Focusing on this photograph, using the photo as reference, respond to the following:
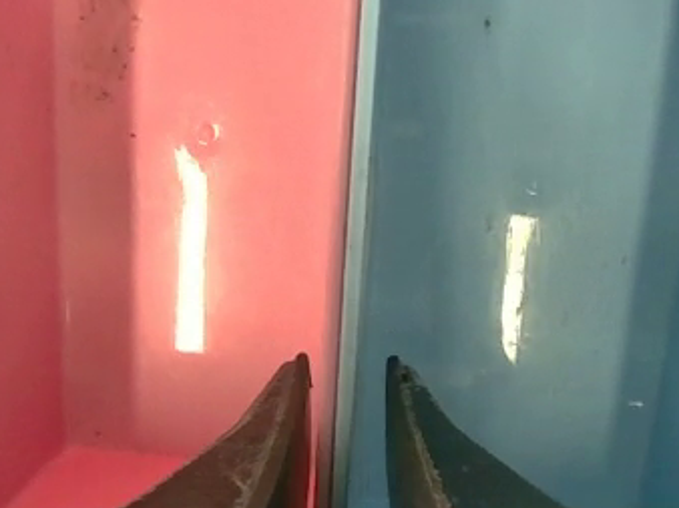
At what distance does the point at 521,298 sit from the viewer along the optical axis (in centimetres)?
18.4

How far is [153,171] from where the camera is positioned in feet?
0.604

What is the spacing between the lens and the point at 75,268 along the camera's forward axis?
0.615 feet

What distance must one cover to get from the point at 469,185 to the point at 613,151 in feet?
0.107

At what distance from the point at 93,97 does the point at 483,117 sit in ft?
0.290

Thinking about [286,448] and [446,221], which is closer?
[286,448]

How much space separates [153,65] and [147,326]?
6.1 cm

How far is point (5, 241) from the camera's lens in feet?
0.552

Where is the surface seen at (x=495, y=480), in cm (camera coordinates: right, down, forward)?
(1.8, 2.6, 8.8)

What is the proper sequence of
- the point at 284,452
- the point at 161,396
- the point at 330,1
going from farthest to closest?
the point at 161,396
the point at 330,1
the point at 284,452

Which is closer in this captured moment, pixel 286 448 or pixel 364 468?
pixel 286 448

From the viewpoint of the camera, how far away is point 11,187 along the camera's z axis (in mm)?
169

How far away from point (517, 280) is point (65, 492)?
0.375ft

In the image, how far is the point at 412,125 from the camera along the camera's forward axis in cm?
17.5

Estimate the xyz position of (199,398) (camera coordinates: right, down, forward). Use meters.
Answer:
(-0.034, 0.035, 0.190)

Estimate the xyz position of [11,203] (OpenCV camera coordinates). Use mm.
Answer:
(-70, -11, 169)

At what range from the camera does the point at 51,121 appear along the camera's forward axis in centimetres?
18.1

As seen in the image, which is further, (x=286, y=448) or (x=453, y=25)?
(x=453, y=25)

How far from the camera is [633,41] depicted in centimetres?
16.7

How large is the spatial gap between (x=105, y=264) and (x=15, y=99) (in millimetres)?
43

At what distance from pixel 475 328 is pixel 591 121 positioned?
0.054 metres

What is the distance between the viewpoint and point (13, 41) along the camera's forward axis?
16.6 centimetres

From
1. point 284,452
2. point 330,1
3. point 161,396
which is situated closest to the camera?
point 284,452
